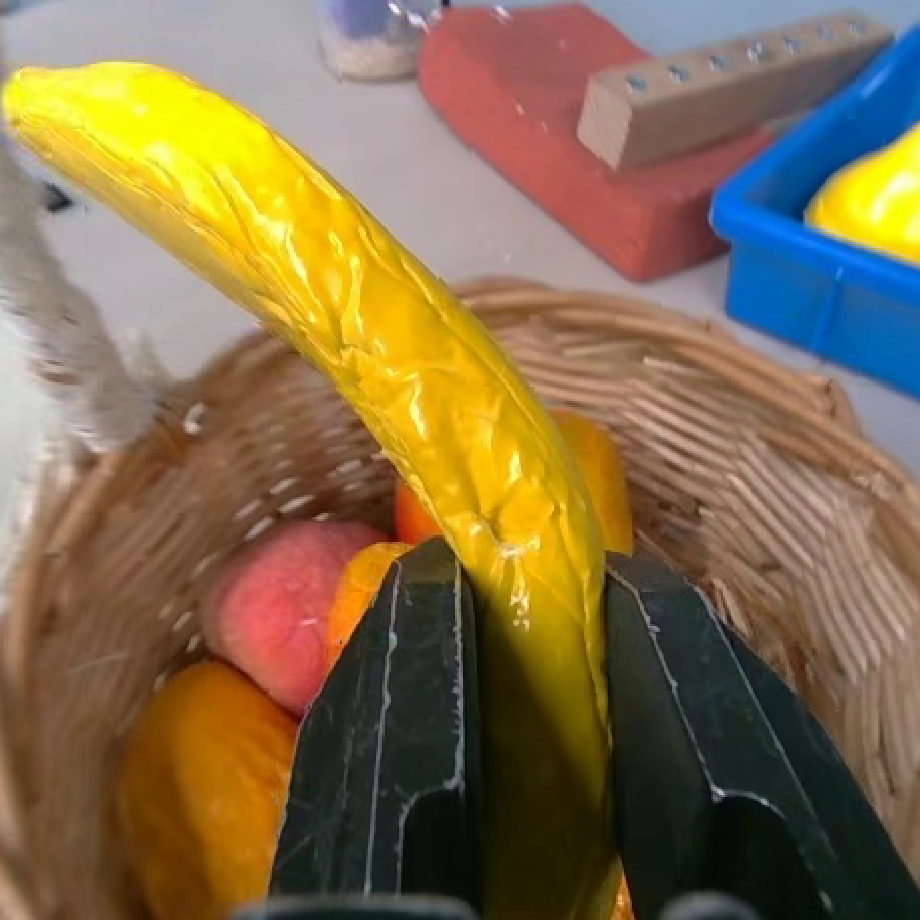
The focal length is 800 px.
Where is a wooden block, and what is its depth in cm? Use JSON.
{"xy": [733, 83], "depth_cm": 39.2}
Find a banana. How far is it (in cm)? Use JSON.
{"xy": [413, 385], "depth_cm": 8.8}
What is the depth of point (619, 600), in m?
0.083
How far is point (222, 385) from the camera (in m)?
0.199
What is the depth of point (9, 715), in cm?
14.4
